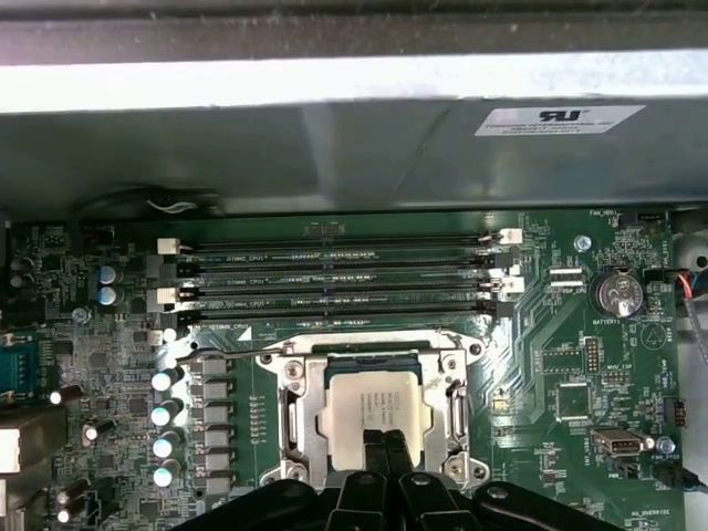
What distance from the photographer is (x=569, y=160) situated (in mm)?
124

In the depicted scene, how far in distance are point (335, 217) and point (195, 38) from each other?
146 mm

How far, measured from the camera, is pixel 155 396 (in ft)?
0.634

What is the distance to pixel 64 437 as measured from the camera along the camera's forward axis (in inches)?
7.51

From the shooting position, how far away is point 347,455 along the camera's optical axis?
187 mm

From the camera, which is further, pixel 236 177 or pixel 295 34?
pixel 236 177

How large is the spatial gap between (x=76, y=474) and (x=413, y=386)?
154 mm

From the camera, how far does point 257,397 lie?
7.66 inches

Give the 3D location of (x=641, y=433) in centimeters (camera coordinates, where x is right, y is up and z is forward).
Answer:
(12.8, -7.2, 19.3)

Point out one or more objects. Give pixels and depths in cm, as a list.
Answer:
- cpu cover (289, 412): 19.1 cm

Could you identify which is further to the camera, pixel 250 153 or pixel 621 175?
pixel 621 175

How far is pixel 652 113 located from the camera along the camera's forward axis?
90 mm

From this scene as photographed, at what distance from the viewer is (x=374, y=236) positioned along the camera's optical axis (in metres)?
0.197

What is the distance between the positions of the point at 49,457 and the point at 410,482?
0.555 feet

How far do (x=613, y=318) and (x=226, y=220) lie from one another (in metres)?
0.182

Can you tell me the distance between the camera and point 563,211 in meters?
0.201

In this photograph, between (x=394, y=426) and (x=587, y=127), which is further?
(x=394, y=426)

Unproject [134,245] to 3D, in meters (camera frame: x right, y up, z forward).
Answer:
(-0.097, 0.012, 0.195)
